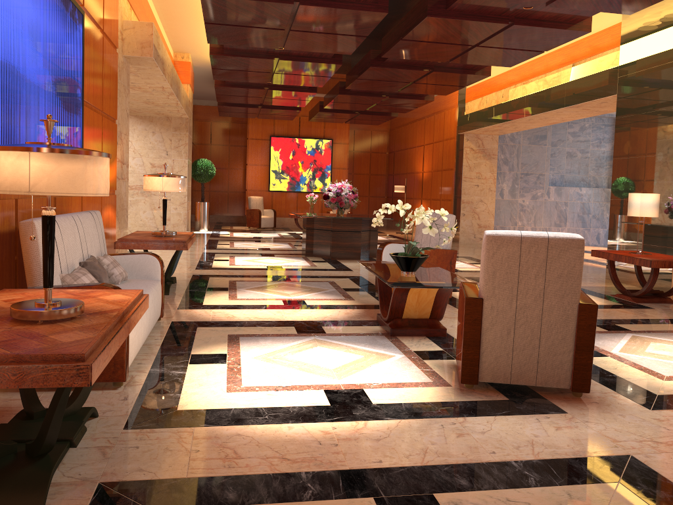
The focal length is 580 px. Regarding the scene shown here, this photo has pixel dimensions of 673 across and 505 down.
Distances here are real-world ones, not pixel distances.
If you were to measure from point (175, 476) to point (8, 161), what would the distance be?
135 centimetres

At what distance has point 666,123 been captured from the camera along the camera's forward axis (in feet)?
24.9

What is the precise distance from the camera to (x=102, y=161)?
228cm

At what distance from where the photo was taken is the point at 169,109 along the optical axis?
11900 millimetres

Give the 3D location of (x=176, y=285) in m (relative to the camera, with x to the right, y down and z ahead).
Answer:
(-1.89, 0.66, 6.86)

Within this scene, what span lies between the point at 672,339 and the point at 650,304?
1.88 meters

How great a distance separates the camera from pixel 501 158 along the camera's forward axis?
1479 centimetres

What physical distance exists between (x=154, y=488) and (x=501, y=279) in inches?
82.4

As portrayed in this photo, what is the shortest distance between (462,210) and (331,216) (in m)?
5.41

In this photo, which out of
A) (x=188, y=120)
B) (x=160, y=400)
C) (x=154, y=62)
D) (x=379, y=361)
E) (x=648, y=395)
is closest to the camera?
(x=160, y=400)

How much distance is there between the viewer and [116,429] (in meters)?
2.74

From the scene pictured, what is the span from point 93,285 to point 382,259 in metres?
3.91

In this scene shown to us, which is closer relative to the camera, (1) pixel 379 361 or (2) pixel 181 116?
(1) pixel 379 361

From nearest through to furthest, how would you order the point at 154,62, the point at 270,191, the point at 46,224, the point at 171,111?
the point at 46,224
the point at 154,62
the point at 171,111
the point at 270,191

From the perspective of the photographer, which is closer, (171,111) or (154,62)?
(154,62)

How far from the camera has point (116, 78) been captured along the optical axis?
6.55 m

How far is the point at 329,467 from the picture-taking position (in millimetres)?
2434

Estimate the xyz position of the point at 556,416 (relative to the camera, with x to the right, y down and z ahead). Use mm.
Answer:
(1172, 995, 3094)

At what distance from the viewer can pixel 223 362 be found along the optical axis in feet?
12.6

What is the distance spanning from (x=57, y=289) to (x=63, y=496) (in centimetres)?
115

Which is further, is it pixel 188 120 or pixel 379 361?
pixel 188 120

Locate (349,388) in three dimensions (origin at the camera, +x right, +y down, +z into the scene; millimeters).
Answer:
(79, 937, 3418)

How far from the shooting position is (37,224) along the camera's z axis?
325 cm
